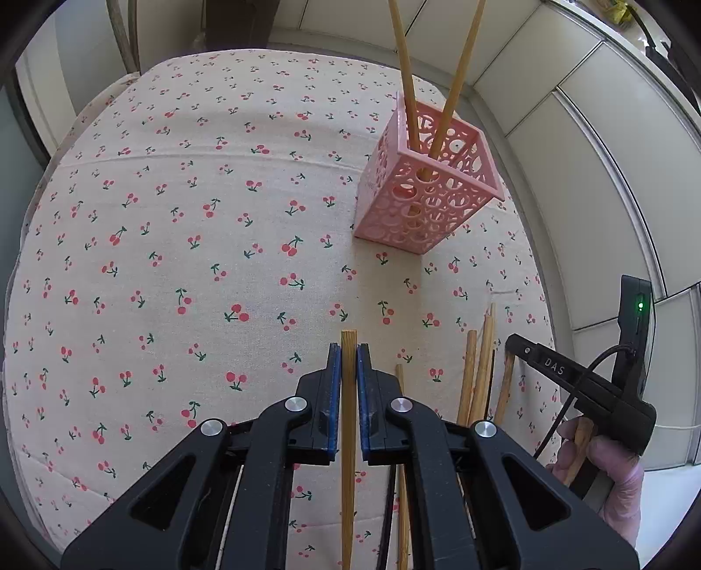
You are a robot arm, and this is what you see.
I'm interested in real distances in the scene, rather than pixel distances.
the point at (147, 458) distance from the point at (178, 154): 0.256 metres
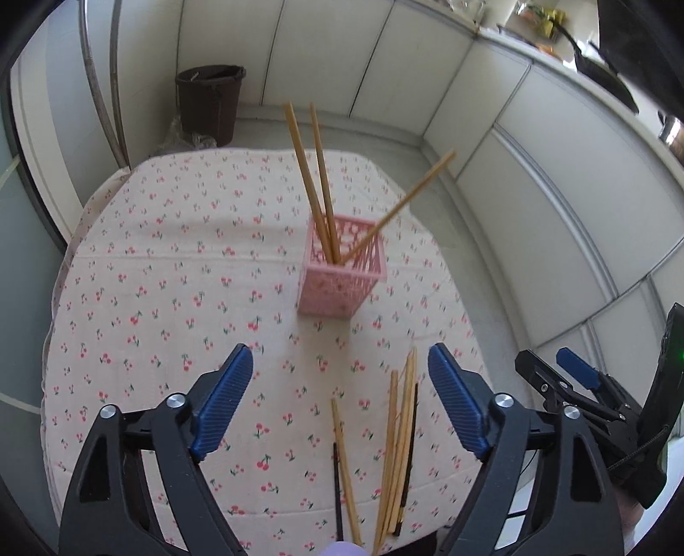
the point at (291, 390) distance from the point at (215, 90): 0.870 metres
